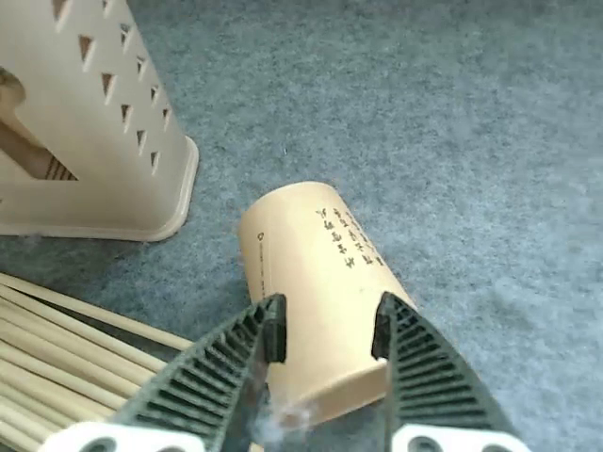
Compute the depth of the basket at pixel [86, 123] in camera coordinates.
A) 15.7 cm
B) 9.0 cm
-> A
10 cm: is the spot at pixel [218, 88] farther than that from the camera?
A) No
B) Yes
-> B
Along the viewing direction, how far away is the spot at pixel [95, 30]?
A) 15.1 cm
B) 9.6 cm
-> A
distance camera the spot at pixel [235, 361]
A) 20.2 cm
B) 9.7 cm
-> B
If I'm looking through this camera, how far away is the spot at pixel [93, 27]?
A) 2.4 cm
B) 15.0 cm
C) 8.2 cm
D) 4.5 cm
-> B
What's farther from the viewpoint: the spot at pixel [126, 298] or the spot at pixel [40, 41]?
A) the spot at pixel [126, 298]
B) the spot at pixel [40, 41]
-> A
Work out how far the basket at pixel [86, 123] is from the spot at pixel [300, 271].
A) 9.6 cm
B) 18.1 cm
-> A
